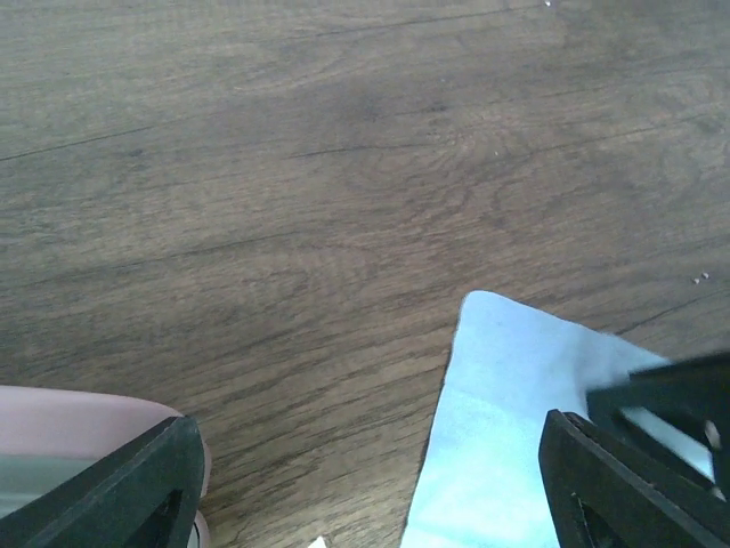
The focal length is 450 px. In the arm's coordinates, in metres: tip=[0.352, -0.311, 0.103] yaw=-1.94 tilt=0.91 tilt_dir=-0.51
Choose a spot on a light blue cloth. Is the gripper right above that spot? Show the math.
Light blue cloth: at (522, 362)
Going straight down, the gripper lands at: (332, 468)
Offset right in the image ≈ 0.087 m
Offset up in the image ≈ 0.044 m
Image right, in the arm's axes = (cos(yaw), sin(yaw)) = (cos(-1.94), sin(-1.94)) = (-0.361, -0.933)
Image up, in the arm's axes = (-sin(yaw), cos(yaw)) = (0.933, -0.361)
Move = offset right × image right + offset up × image up = 0.087 × (-0.361, -0.933) + 0.044 × (0.933, -0.361) = (0.010, -0.097) m
Target = tip + move = (0.352, -0.311) + (0.010, -0.097) = (0.362, -0.408) m
Distance to move = √(0.010² + (-0.097)²) = 0.098 m
Lined up (within 0.02 m)? 0.098 ≥ 0.02, so no
